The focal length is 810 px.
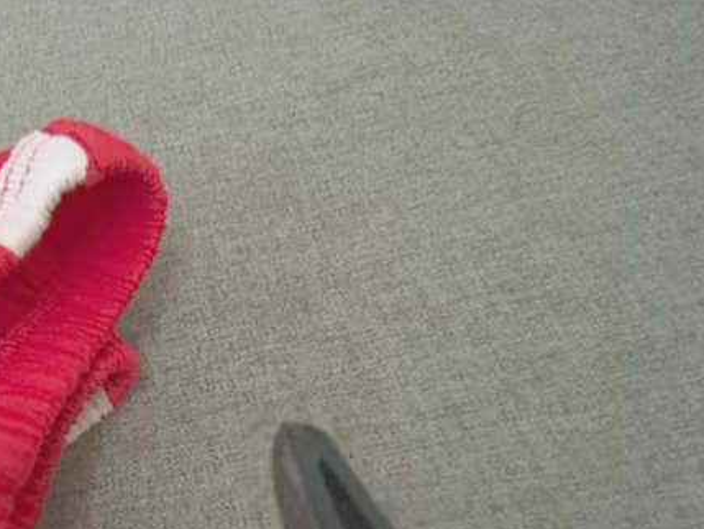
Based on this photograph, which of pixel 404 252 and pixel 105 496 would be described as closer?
pixel 105 496

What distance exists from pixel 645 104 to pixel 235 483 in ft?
0.42

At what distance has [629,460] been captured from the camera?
141 mm

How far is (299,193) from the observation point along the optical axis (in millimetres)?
185

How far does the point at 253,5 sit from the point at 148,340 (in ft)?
0.43

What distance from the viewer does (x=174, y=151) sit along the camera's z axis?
199 millimetres

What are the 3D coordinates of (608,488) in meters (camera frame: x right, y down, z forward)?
(0.039, 0.036, 0.137)

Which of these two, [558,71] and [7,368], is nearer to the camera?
[7,368]

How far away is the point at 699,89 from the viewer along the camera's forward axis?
208 millimetres

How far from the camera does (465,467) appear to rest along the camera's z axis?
0.456 feet

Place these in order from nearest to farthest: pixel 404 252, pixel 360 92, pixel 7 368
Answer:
pixel 7 368, pixel 404 252, pixel 360 92

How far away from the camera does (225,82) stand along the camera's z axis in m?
0.22

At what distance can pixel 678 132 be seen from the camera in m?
0.20

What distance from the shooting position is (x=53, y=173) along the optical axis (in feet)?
0.45

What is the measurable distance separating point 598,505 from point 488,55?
12.3cm

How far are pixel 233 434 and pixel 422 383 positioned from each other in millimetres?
35

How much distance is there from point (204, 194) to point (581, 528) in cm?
10.4

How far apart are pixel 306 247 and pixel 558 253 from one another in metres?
0.05

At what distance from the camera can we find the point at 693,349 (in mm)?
156

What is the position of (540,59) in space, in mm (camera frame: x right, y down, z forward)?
(43, -48, 218)

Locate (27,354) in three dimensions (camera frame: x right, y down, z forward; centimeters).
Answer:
(-5.6, 1.5, 13.3)

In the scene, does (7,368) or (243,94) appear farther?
(243,94)

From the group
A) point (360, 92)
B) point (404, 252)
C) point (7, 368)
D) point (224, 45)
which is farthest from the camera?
point (224, 45)
